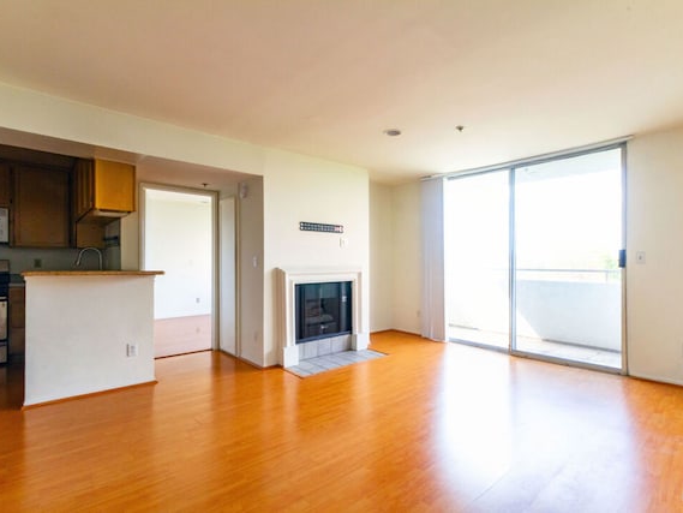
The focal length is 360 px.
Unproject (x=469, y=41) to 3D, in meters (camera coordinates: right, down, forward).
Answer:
(0.74, -1.23, 2.03)

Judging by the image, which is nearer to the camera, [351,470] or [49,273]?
[351,470]

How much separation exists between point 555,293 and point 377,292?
2613 millimetres

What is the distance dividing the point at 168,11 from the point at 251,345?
337cm

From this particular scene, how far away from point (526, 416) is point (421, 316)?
2.89 metres

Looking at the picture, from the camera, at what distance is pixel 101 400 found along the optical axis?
3.22 m

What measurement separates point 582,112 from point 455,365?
281cm

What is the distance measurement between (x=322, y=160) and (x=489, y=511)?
3906mm

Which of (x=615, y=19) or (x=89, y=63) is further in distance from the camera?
(x=89, y=63)

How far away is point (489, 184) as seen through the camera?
200 inches

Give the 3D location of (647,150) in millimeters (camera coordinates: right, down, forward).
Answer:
(3072, -1058, 3477)

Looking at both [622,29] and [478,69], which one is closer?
[622,29]

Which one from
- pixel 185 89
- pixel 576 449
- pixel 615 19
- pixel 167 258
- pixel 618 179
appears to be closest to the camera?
pixel 615 19

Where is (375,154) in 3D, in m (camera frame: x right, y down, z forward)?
(0.41, -1.23, 4.33)

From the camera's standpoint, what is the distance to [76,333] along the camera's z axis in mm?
3305

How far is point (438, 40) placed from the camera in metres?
2.03

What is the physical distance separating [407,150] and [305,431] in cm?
312

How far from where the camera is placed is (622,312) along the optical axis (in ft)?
12.0

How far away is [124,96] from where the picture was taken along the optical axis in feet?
9.34

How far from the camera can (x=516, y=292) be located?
15.1 feet

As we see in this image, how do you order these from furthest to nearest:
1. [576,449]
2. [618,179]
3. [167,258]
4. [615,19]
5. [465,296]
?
[167,258], [465,296], [618,179], [576,449], [615,19]

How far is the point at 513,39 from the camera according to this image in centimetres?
200

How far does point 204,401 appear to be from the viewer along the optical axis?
3.15 metres
